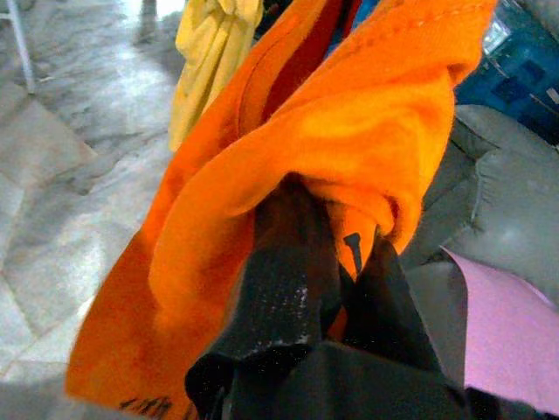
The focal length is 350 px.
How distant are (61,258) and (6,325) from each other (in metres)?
0.170

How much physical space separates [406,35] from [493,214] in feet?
1.976

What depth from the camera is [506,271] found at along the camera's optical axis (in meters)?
0.551

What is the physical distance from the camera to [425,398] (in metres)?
0.066

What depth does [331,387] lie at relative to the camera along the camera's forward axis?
0.065 metres

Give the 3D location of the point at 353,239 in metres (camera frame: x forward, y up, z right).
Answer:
(0.074, -0.007, 0.015)

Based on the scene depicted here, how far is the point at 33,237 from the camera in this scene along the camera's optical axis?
2.732 feet

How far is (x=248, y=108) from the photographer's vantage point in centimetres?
10.7

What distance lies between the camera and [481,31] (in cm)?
7.7

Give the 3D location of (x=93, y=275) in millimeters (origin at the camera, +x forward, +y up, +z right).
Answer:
(817, -162, -432)

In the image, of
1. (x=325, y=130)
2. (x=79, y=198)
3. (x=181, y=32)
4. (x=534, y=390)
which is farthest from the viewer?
(x=79, y=198)

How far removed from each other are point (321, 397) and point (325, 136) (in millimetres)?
49

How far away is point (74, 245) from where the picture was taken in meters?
0.852

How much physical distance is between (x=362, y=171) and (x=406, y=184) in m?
0.011

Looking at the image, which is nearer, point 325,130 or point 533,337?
point 325,130

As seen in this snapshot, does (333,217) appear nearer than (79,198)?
Yes

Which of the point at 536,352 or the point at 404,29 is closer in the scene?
the point at 404,29

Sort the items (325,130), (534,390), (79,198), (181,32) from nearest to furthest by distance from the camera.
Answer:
(325,130)
(534,390)
(181,32)
(79,198)

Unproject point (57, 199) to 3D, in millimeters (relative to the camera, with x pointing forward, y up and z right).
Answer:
(922, 16, -584)

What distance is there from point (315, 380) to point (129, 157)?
117.2 cm

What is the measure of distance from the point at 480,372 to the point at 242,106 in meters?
0.490

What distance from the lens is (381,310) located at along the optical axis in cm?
6.6

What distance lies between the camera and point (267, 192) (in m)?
0.075
